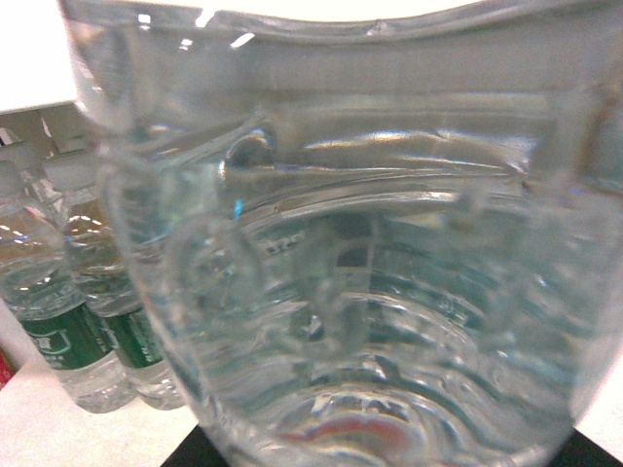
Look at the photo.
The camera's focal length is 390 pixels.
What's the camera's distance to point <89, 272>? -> 26.1 cm.
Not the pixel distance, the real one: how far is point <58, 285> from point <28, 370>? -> 19.9 cm.
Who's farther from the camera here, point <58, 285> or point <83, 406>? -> Point <83, 406>.
